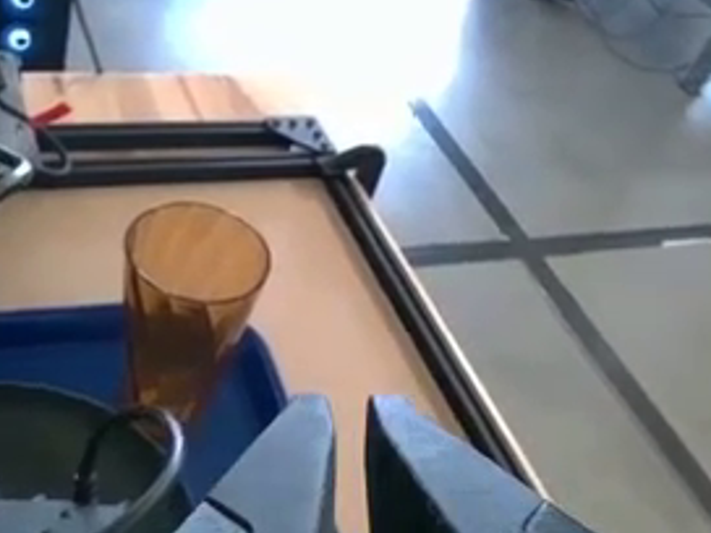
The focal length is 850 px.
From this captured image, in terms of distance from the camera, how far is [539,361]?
2255mm

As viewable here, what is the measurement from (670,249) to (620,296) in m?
0.371

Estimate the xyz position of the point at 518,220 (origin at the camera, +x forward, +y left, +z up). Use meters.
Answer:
(2.727, -0.503, 0.140)

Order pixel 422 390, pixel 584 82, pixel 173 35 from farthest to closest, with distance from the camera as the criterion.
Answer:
pixel 584 82, pixel 173 35, pixel 422 390

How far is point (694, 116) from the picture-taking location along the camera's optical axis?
358.8 cm

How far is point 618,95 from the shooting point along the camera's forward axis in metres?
3.565

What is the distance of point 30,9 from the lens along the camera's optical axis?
2.128 m

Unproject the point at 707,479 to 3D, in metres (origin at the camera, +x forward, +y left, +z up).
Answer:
(2.102, -0.841, -0.515)

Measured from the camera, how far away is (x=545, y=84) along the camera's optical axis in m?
3.474

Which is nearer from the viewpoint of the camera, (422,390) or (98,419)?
(98,419)

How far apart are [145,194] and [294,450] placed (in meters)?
0.777

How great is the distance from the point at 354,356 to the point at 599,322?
1829mm

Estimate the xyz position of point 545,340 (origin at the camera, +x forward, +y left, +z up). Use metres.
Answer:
(2.325, -0.500, -0.201)

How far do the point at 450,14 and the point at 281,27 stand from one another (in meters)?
0.854

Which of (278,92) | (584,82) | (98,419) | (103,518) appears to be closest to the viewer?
(103,518)

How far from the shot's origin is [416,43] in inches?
135.31

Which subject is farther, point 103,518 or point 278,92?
point 278,92

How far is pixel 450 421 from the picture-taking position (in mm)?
726

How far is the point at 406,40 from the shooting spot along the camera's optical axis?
11.251ft

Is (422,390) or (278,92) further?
(278,92)

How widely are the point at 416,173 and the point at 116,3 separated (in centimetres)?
126.0

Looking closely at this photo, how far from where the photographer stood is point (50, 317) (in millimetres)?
647

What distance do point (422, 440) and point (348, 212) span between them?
2.668 feet
